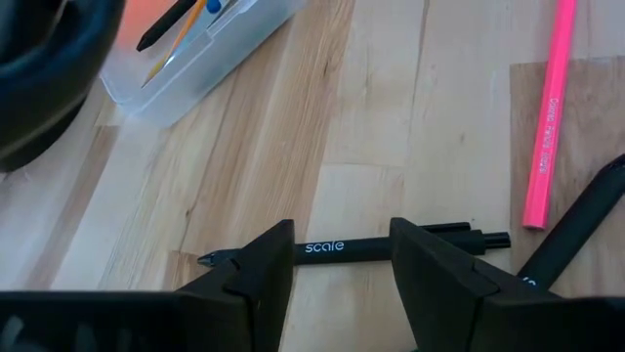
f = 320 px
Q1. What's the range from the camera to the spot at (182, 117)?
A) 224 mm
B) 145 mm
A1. A

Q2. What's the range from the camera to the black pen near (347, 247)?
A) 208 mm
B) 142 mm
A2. B

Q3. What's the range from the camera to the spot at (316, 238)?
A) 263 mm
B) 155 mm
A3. B

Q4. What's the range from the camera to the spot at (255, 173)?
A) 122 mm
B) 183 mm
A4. B

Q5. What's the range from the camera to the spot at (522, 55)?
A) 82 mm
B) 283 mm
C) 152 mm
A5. C

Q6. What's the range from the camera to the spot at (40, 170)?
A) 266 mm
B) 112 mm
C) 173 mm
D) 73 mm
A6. A

